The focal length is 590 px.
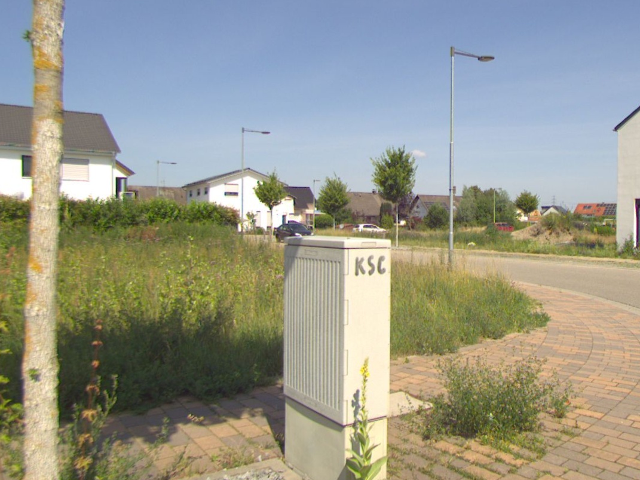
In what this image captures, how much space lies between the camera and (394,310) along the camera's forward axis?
326 inches

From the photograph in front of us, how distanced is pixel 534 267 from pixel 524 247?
27.3ft

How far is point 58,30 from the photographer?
237 cm

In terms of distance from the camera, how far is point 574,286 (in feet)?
48.2

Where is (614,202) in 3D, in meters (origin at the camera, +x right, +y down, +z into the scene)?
(14.63, -1.76, 27.73)

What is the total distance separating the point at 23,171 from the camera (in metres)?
40.0

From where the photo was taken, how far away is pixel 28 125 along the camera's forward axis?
42376 millimetres

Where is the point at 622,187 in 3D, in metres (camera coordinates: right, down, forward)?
(14.83, -2.49, 27.30)

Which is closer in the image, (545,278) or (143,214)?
(545,278)

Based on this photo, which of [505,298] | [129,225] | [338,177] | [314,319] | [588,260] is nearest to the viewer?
[314,319]

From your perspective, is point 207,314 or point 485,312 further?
point 485,312

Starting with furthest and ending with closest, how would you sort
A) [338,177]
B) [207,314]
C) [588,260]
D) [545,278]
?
[338,177]
[588,260]
[545,278]
[207,314]

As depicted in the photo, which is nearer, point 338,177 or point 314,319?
point 314,319

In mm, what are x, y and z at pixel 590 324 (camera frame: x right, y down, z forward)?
(4321, 1302, 8986)

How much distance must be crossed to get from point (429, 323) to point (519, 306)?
3.13 meters

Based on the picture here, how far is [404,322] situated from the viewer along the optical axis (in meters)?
7.18

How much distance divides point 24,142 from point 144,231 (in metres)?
16.4

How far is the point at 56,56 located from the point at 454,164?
15.0 metres

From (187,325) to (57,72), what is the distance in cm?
422

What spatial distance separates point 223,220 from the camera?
29633mm

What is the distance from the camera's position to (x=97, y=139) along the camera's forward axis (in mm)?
42795

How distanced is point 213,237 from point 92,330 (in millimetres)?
19764

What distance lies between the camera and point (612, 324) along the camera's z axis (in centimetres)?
903
